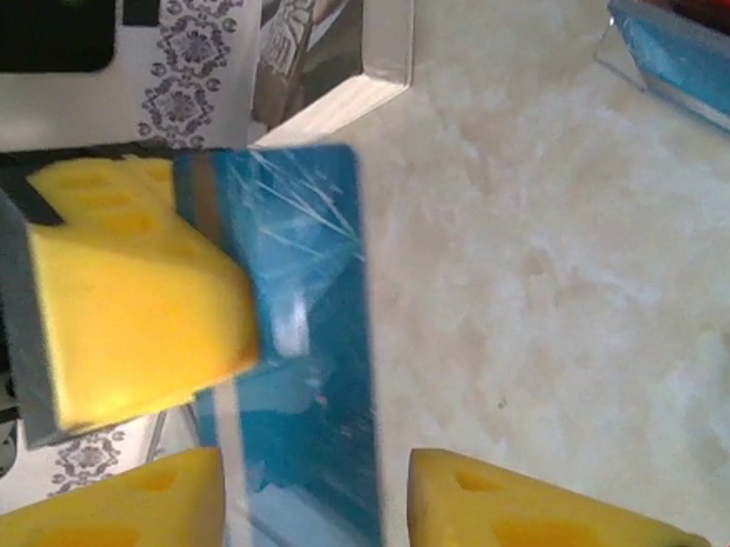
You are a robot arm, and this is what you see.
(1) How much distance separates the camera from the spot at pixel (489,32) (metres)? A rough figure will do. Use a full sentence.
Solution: The spot at pixel (489,32) lies at roughly 0.36 metres from the camera.
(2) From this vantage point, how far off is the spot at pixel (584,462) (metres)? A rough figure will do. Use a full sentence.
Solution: From the viewpoint of this photo, the spot at pixel (584,462) is 0.28 metres away.
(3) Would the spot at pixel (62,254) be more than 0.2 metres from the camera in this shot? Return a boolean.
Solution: false
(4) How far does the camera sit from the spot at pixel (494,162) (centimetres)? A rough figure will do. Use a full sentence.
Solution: The camera is separated from the spot at pixel (494,162) by 35 centimetres.
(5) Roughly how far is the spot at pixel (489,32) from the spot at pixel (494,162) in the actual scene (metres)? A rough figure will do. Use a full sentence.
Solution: The distance of the spot at pixel (489,32) from the spot at pixel (494,162) is about 0.08 metres.
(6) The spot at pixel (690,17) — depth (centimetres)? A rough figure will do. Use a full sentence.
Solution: The distance from the camera to the spot at pixel (690,17) is 22 centimetres.
